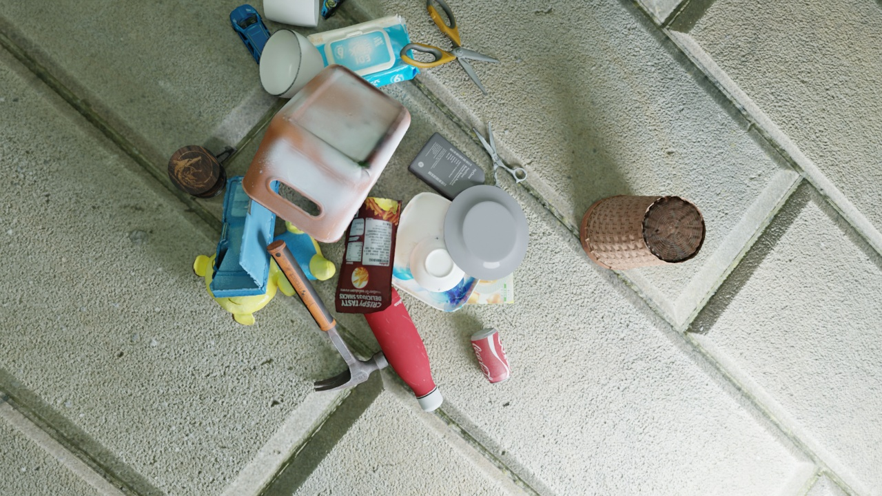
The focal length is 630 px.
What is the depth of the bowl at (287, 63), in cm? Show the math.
Opposite edges: (261, 84), (309, 41)
Actual size ≈ 11.2 cm
Size in the image = √((309 - 261)² + (84 - 41)²) = 64 px
Distance = focal length · actual size / size in the image = 630 · 11.2 / 64 = 110.2 cm
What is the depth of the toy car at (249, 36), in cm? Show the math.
Opposite edges: (231, 11), (261, 55)
Actual size ≈ 9.5 cm
Size in the image = √((261 - 231)² + (55 - 11)²) = 53 px
Distance = focal length · actual size / size in the image = 630 · 9.5 / 53 = 112.9 cm
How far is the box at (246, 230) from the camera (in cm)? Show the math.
Opposite edges: (243, 176), (223, 297)
Actual size ≈ 20.1 cm
Size in the image = √((243 - 223)² + (297 - 176)²) = 123 px
Distance = focal length · actual size / size in the image = 630 · 20.1 / 123 = 103.0 cm
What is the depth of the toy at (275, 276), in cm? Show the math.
Opposite edges: (212, 297), (312, 237)
Actual size ≈ 20.5 cm
Size in the image = √((312 - 212)² + (297 - 237)²) = 117 px
Distance = focal length · actual size / size in the image = 630 · 20.5 / 117 = 110.4 cm
